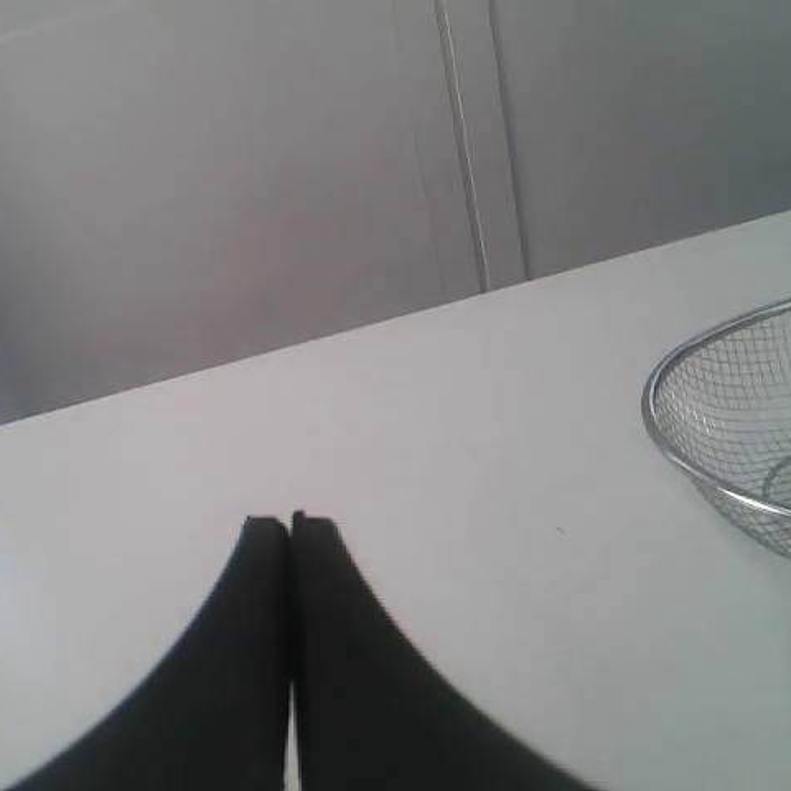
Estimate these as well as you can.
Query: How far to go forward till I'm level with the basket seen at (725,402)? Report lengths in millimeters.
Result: 303mm
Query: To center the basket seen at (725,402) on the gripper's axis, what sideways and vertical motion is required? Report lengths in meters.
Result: right 0.238m, down 0.104m
